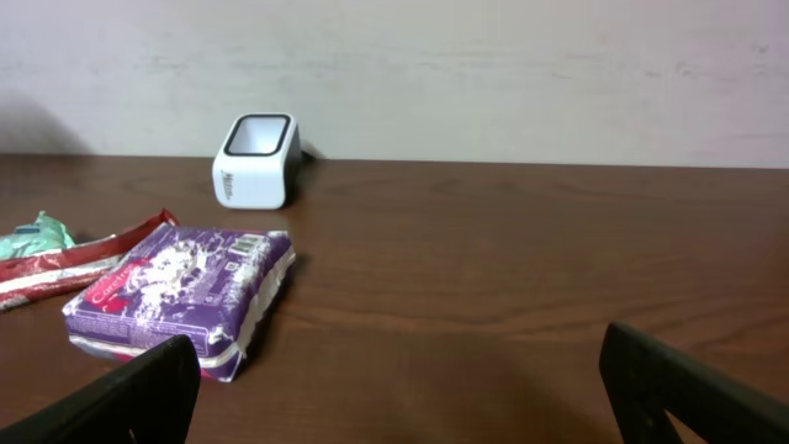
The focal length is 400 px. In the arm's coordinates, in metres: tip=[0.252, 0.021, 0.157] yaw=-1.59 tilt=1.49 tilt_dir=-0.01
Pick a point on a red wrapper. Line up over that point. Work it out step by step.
Red wrapper: pixel (51, 273)
Going straight down, the gripper lands: below the image
Gap right in the image ≈ -0.308 m
Gap up in the image ≈ 0.217 m
Image right, in the arm's axes = (cos(yaw), sin(yaw)) = (cos(-1.59), sin(-1.59)) = (-0.019, -1.000)
Image up, in the arm's axes = (-sin(yaw), cos(yaw)) = (1.000, -0.019)
Move = gap right × image right + gap up × image up = -0.308 × (-0.019, -1.000) + 0.217 × (1.000, -0.019) = (0.223, 0.304) m
Target = tip + move = (0.252, 0.021) + (0.223, 0.304) = (0.475, 0.325) m
Distance to move = √(0.223² + 0.304²) = 0.377 m
Already lined up (within 0.02 m)? 0.377 ≥ 0.02, so no
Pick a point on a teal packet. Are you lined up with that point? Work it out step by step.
Teal packet: pixel (42, 236)
Going straight down, the gripper lands: below the image
Gap right in the image ≈ -0.336 m
Gap up in the image ≈ 0.252 m
Image right, in the arm's axes = (cos(yaw), sin(yaw)) = (cos(-1.59), sin(-1.59)) = (-0.019, -1.000)
Image up, in the arm's axes = (-sin(yaw), cos(yaw)) = (1.000, -0.019)
Move = gap right × image right + gap up × image up = -0.336 × (-0.019, -1.000) + 0.252 × (1.000, -0.019) = (0.258, 0.331) m
Target = tip + move = (0.252, 0.021) + (0.258, 0.331) = (0.510, 0.352) m
Distance to move = √(0.258² + 0.331²) = 0.420 m
Lined up (within 0.02 m)? 0.420 ≥ 0.02, so no
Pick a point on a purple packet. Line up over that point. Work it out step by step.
Purple packet: pixel (192, 283)
Going straight down, the gripper lands: below the image
Gap right in the image ≈ -0.145 m
Gap up in the image ≈ 0.159 m
Image right, in the arm's axes = (cos(yaw), sin(yaw)) = (cos(-1.59), sin(-1.59)) = (-0.019, -1.000)
Image up, in the arm's axes = (-sin(yaw), cos(yaw)) = (1.000, -0.019)
Move = gap right × image right + gap up × image up = -0.145 × (-0.019, -1.000) + 0.159 × (1.000, -0.019) = (0.162, 0.142) m
Target = tip + move = (0.252, 0.021) + (0.162, 0.142) = (0.414, 0.163) m
Distance to move = √(0.162² + 0.142²) = 0.215 m
Already lined up (within 0.02 m)? 0.215 ≥ 0.02, so no
